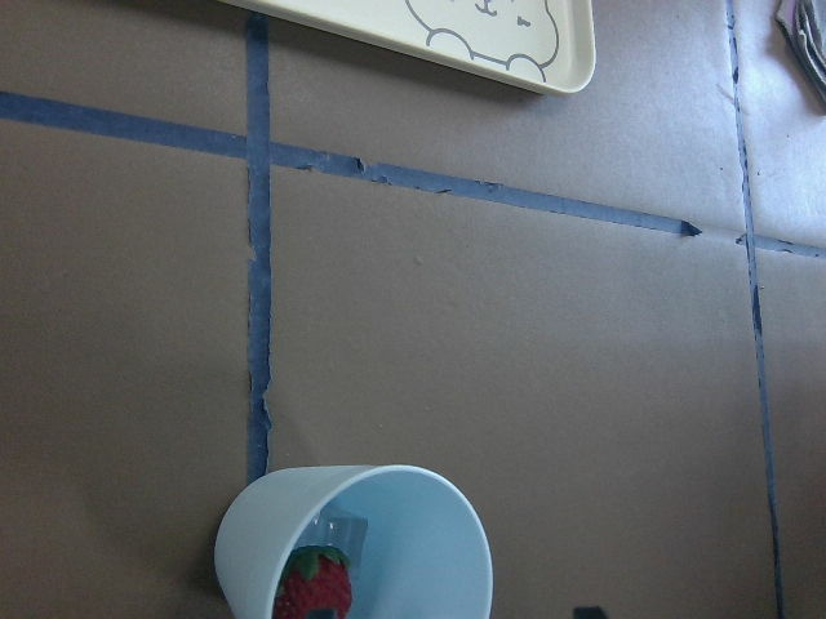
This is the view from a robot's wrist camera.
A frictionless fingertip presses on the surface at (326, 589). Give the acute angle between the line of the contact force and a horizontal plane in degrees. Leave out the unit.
65

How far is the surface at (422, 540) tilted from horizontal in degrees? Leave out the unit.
82

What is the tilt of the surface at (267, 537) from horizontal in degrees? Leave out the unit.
83

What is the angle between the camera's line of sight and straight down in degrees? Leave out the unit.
34

